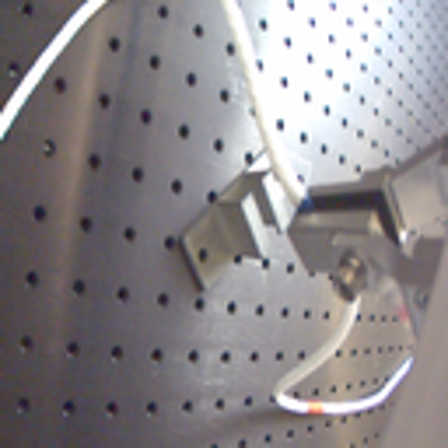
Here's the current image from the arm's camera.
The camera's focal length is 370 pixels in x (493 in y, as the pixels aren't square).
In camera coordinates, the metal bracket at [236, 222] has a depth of 21.3 centimeters.
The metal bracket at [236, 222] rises 2.9 centimeters from the table.
